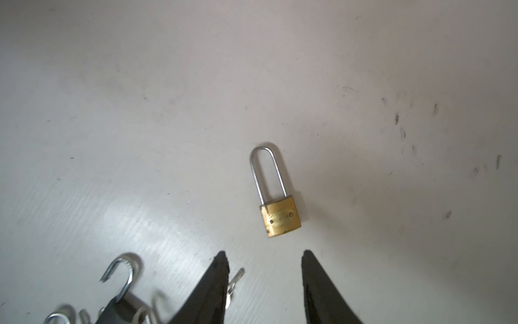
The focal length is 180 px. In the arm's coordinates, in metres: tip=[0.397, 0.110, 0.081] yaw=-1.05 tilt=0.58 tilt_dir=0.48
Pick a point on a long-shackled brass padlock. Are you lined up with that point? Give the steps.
Long-shackled brass padlock: pixel (281, 219)
Where the gripper would land: (261, 226)
Offset right in the image ≈ 0.016 m
Offset up in the image ≈ 0.008 m
Image right, in the arm's axes = (cos(yaw), sin(yaw)) = (cos(-1.05), sin(-1.05)) = (0.498, -0.867)
Image up, in the arm's axes = (-sin(yaw), cos(yaw)) = (0.867, 0.498)
Move = offset right · image right + offset up · image up = 0.016 · (0.498, -0.867) + 0.008 · (0.867, 0.498) = (0.015, -0.010) m
Target = tip + move = (0.397, 0.110) + (0.015, -0.010) = (0.412, 0.100) m
Length of the move = √(0.015² + (-0.010)²) = 0.018 m
Lined up (within 0.02 m)? 0.018 < 0.02, so yes
